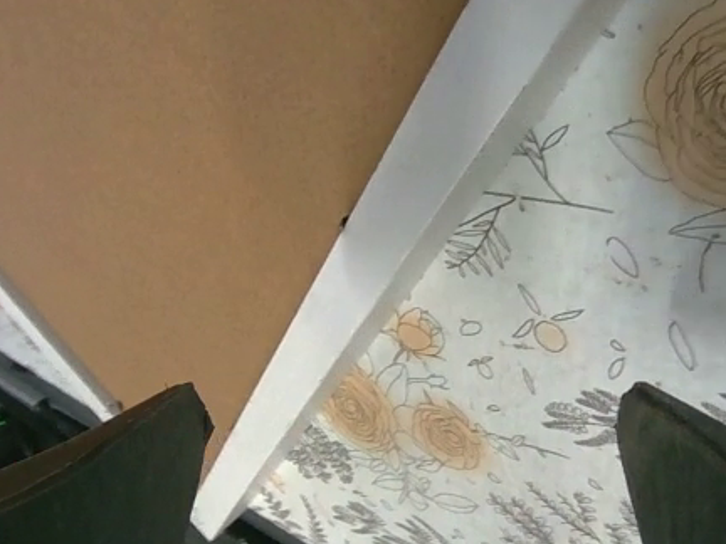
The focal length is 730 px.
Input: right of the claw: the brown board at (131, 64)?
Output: No
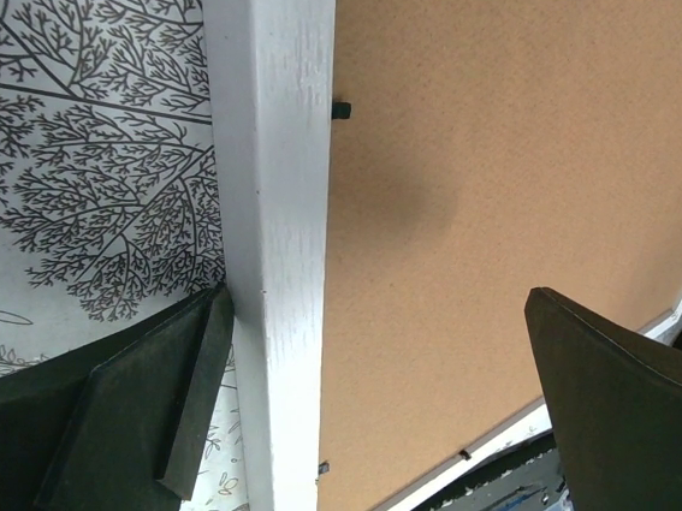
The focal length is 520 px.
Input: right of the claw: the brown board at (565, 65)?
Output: Yes
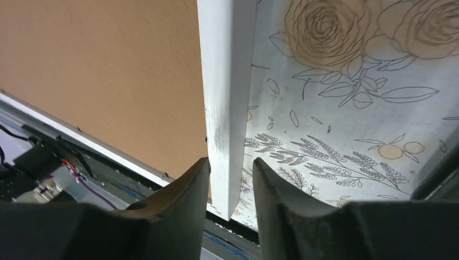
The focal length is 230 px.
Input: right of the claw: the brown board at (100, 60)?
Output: No
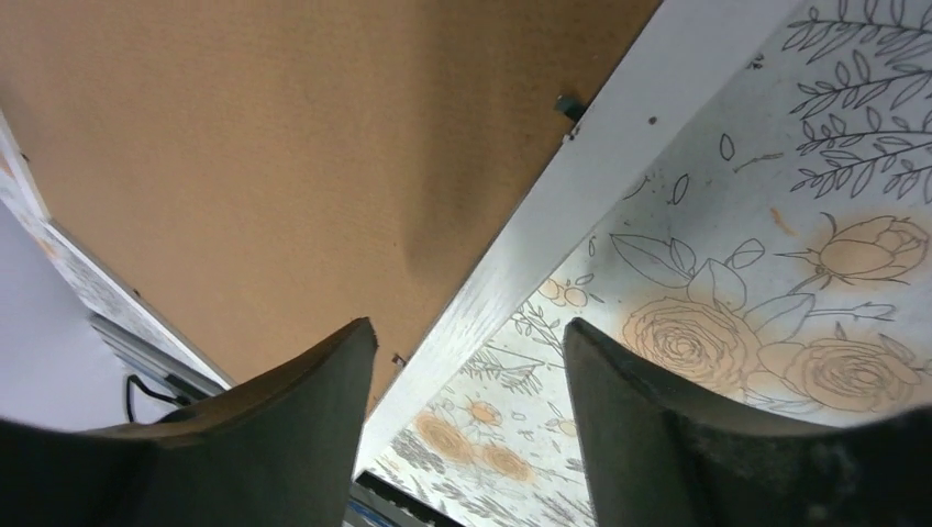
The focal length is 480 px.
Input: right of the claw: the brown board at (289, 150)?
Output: No
